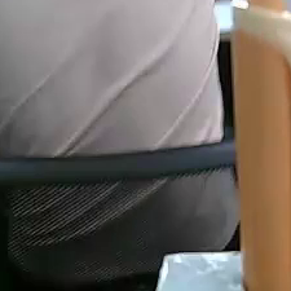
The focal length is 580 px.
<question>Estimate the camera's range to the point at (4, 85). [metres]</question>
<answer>0.609 metres</answer>
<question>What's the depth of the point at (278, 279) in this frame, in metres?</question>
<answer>0.103 metres</answer>
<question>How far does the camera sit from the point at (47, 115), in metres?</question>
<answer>0.615 metres</answer>
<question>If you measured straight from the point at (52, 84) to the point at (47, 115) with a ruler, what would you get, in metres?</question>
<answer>0.032 metres</answer>
